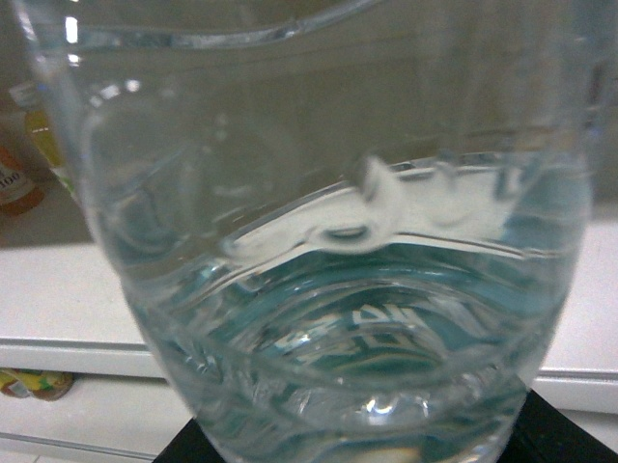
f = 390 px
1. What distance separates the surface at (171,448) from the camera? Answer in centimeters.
7.5 cm.
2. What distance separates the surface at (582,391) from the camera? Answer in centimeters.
25.6 cm.
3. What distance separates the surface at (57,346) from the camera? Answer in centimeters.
35.3 cm.
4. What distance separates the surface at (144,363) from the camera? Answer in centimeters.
32.4 cm.
